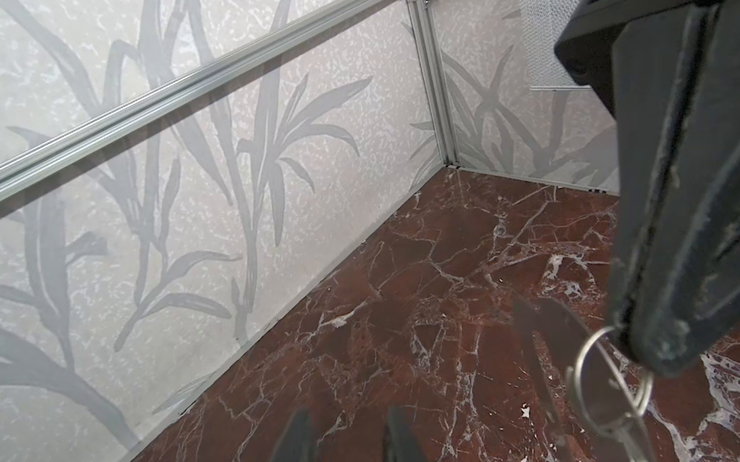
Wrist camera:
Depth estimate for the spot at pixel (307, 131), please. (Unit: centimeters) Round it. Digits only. 71
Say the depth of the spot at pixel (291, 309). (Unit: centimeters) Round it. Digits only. 71
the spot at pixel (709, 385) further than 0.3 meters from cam yep
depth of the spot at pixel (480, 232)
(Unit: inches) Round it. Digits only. 29
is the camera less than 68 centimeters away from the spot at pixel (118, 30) yep
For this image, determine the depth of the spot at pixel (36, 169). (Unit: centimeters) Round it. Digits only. 43
